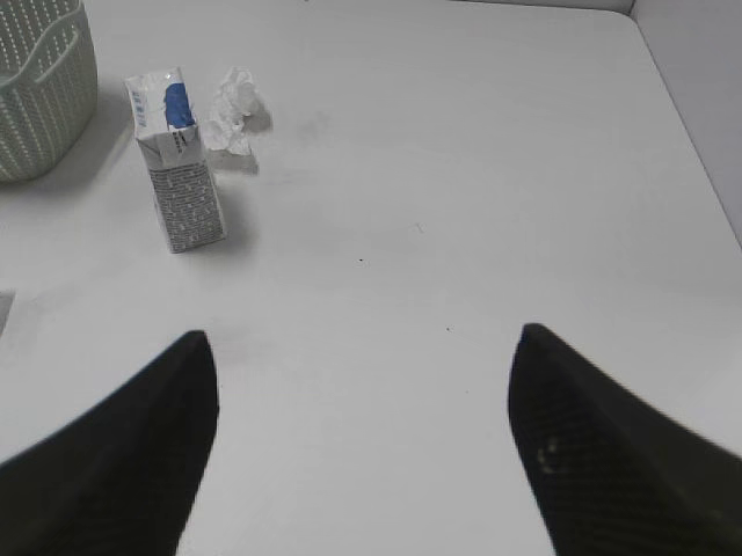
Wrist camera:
[request] Turning the image 90 degrees clockwise, in which half would the tissue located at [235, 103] land, top or bottom?
[reply] Top.
[request] Which side of the basket located at [48, 57] do I nudge, left or right, so it ends up closer to the middle of the image?
[reply] Left.
[request] Suppose a hand presses on the camera-view right side of the tissue and shoves it sideways; will the tissue go toward the gripper or away from the gripper?
[reply] Away from the gripper.
